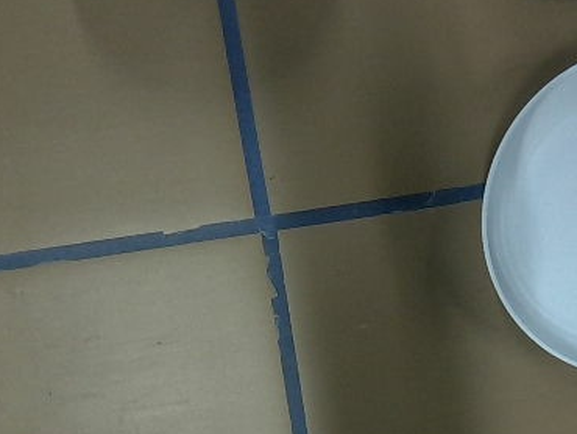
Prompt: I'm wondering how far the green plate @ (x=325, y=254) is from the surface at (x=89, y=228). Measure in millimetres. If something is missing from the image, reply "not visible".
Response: not visible

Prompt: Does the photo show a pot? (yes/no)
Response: no

Prompt: Tell me the distance from the viewpoint to the surface at (x=192, y=188). Measure in millimetres.
Response: approx. 451 millimetres

Prompt: depth of the surface at (x=551, y=330)
Measure in millimetres.
Response: approx. 437 millimetres

Prompt: In three-dimensional space, how far apart are the surface at (x=95, y=110) and the plate @ (x=559, y=231) (millimetres)? If something is missing from the image, reply "not visible".
Response: approx. 294 millimetres

